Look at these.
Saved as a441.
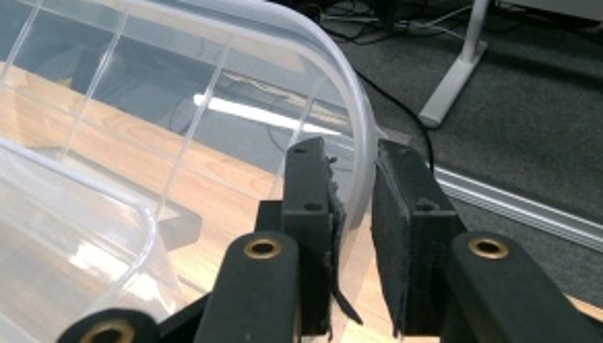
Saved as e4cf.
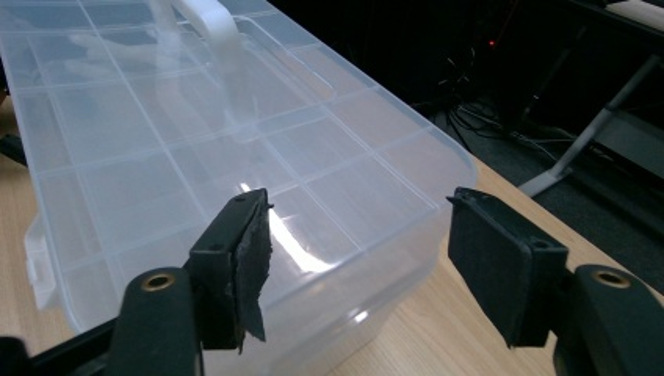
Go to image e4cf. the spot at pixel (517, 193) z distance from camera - 0.45 m
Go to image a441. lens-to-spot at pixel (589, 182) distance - 1.17 m
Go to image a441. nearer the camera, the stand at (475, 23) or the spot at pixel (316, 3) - the stand at (475, 23)
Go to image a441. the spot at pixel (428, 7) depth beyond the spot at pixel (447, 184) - 0.55 m
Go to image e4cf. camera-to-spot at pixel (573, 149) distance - 1.43 m
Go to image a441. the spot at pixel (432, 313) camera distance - 0.08 m
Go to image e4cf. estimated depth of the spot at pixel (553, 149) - 1.70 m
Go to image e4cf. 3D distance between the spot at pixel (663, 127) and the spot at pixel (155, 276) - 1.80 m
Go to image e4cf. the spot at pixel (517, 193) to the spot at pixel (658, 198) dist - 1.70 m
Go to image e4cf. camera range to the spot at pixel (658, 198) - 1.57 m
